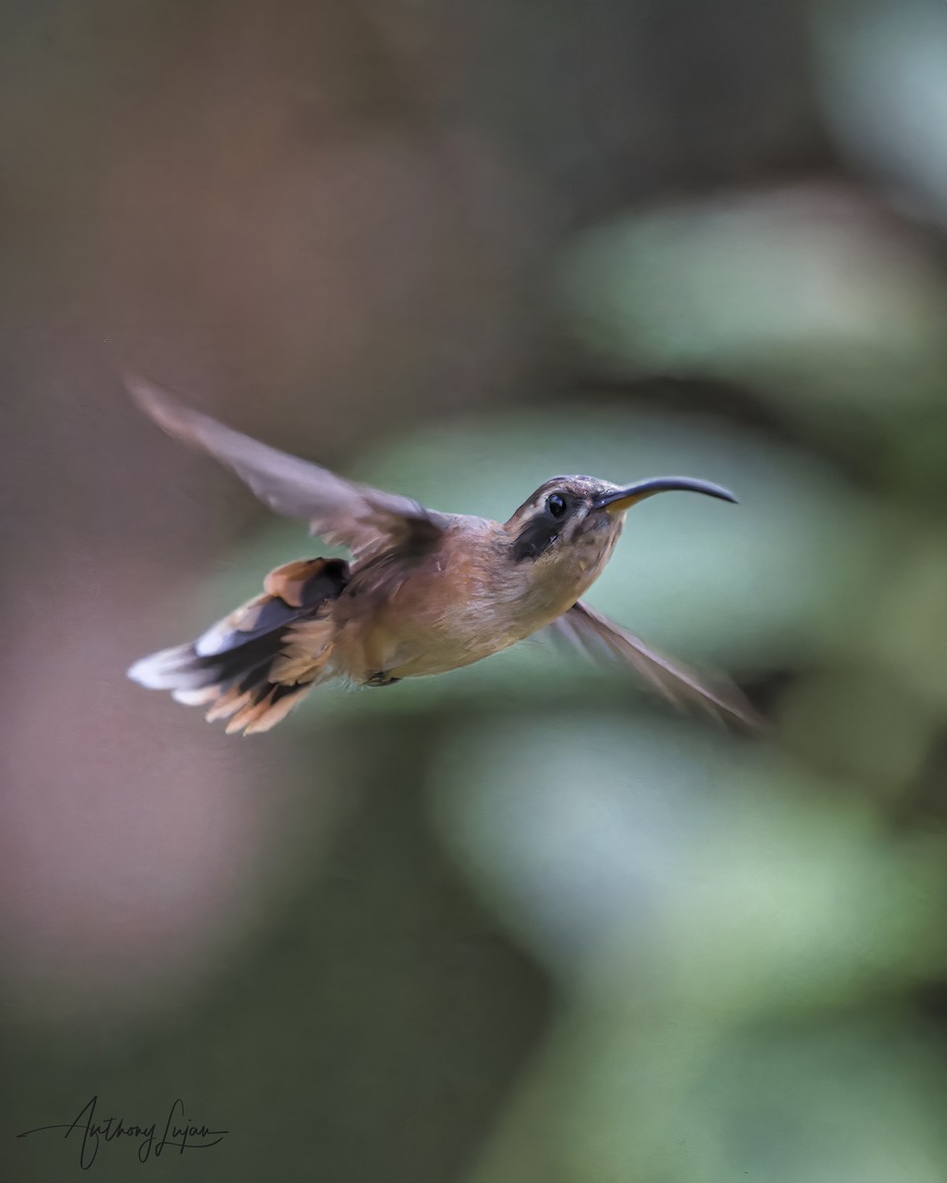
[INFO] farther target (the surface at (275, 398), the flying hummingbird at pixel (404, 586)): the surface at (275, 398)
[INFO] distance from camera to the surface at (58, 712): 0.394 m
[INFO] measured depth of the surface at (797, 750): 0.442 m
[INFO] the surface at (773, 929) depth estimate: 0.405 m
